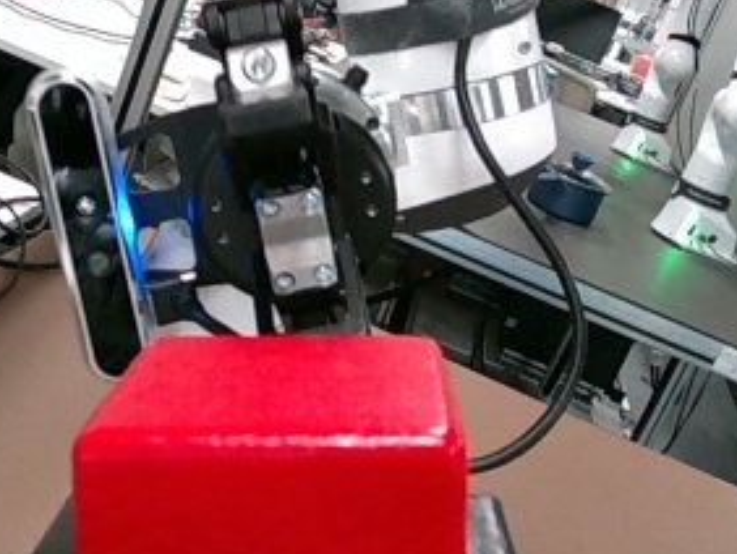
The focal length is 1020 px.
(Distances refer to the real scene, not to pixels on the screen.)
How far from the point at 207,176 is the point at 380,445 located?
0.239m

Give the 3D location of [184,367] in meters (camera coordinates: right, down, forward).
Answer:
(-0.026, 0.012, 0.142)

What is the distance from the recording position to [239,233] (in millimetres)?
355

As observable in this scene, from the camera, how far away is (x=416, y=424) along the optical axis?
0.416ft

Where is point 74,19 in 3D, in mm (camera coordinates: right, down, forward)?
(-687, -600, 2296)

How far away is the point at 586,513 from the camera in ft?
3.555

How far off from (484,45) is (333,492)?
33.0 centimetres

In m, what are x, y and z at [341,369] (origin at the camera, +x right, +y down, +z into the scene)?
(-0.004, 0.013, 0.143)

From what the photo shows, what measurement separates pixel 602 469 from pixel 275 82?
3.097 ft

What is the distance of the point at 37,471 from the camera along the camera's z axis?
0.793 metres

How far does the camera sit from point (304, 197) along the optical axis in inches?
13.81

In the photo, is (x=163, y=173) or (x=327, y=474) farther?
(x=163, y=173)

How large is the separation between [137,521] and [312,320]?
24.3 cm

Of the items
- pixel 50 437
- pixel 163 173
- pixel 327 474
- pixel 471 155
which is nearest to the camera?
pixel 327 474

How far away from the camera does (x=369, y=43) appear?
42.8 cm

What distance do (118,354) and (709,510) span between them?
3.265 feet

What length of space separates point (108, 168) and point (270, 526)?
23.6 cm

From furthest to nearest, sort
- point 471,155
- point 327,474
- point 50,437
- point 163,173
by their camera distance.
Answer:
point 50,437, point 471,155, point 163,173, point 327,474

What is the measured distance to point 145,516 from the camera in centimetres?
12.2

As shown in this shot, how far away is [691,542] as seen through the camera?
111.5cm

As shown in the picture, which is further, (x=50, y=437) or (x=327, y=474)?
(x=50, y=437)

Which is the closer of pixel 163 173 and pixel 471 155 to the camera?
pixel 163 173

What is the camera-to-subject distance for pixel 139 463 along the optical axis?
0.120 meters
